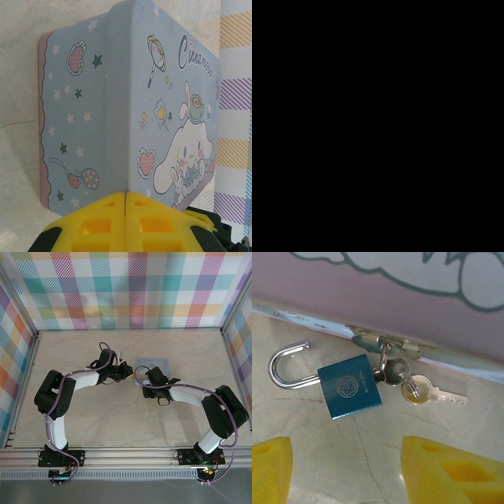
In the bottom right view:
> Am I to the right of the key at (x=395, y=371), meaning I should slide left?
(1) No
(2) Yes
1
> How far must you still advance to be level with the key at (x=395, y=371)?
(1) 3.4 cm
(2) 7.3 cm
1
